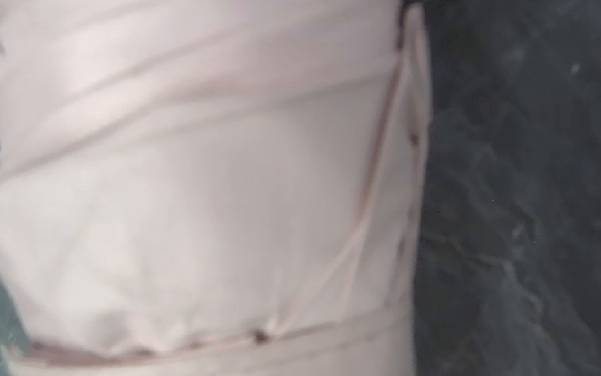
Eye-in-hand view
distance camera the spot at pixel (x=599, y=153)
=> Roughly 9.6 cm
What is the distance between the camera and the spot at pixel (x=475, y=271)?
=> Roughly 9.8 cm
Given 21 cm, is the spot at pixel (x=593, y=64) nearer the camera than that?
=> Yep
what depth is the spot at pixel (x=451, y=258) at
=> Roughly 9.8 cm
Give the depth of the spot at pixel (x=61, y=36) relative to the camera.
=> Roughly 4.7 cm
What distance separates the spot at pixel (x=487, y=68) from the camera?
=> Roughly 9.6 cm
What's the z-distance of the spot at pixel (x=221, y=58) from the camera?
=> Roughly 4.8 cm
